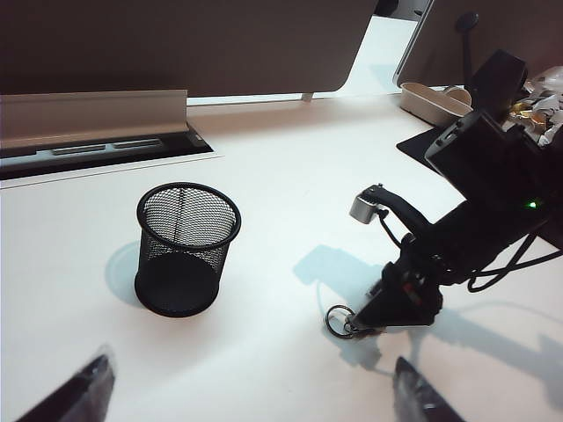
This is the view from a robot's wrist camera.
Compute the real length of the basket. Roughly is fine. Answer in a sentence.
The physical length of the basket comes to roughly 13 cm.
width check, the basket vs 10 cm: is it wider
No.
Which is the closer of the two, the basket or the keys? Answer in a sentence.
Between the basket and the keys, the one closer to the camera is the basket.
